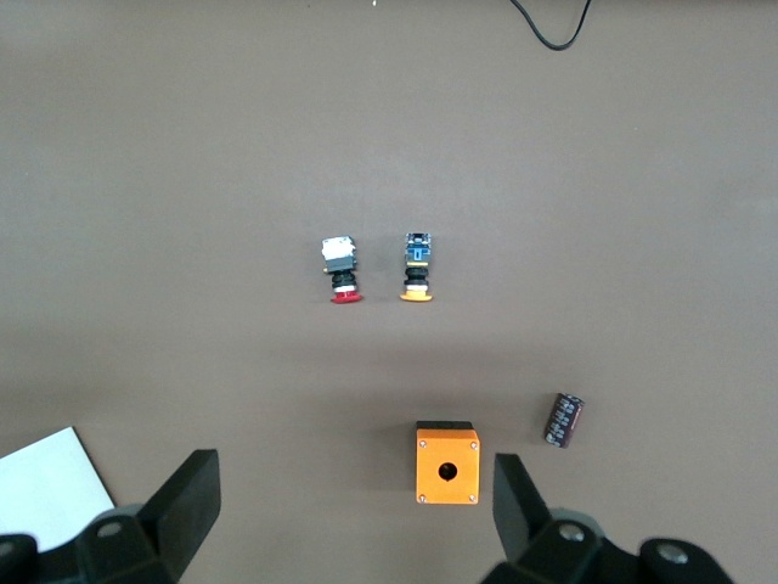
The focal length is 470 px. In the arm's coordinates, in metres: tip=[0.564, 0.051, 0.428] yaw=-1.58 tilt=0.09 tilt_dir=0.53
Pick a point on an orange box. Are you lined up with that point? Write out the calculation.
Orange box: at (446, 444)
Where the gripper would land: (396, 327)
Error right in the picture: about 0.059 m
Error up in the picture: about -0.130 m
Picture right, in the arm's axes = (cos(yaw), sin(yaw)) = (cos(-1.58), sin(-1.58)) = (-0.009, -1.000)
Picture up, in the arm's axes = (-sin(yaw), cos(yaw)) = (1.000, -0.009)
Move = error right * picture right + error up * picture up = 0.059 * (-0.009, -1.000) + (-0.130) * (1.000, -0.009) = (-0.131, -0.058) m
Goal = tip + move = (0.564, 0.051) + (-0.131, -0.058) = (0.433, -0.007) m
Distance to move = sqrt((-0.131)^2 + (-0.058)^2) = 0.143 m
Lined up (within 0.02 m)? 0.143 >= 0.02, so no
